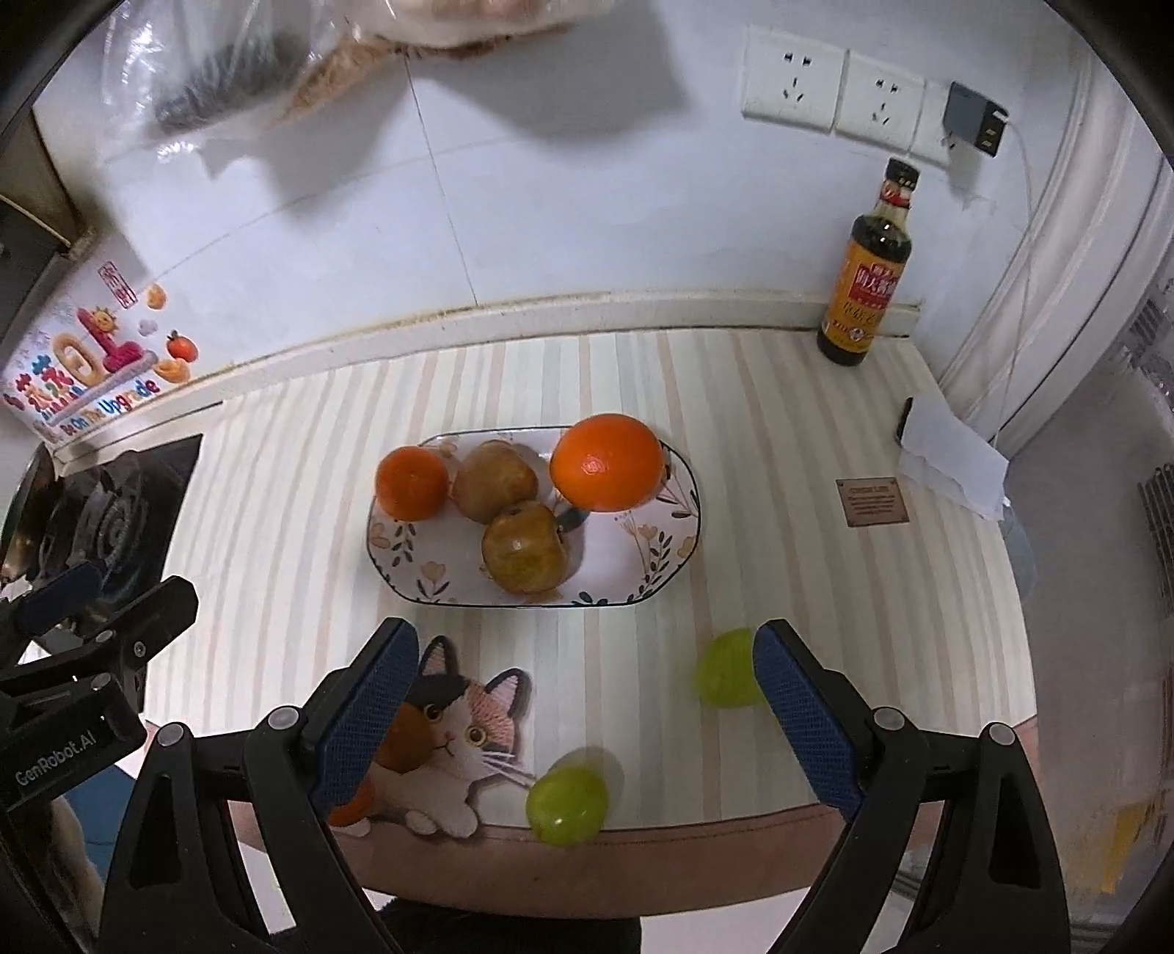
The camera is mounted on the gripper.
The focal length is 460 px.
Scanning the image from right to left, is the small brown card at (870,501) passed before the green fruit at (569,800)?
A: yes
B: no
Answer: A: yes
A puck slides from the small brown card at (870,501) horizontally toward the right border of the image. Will it go over the image's central vertical line?
A: no
B: yes
Answer: A: no
If a horizontal line sweeps down the photo from its top edge, which would it touch first, the green fruit at (569,800) or the bruised dark fruit at (523,551)?
A: the bruised dark fruit
B: the green fruit
Answer: A: the bruised dark fruit
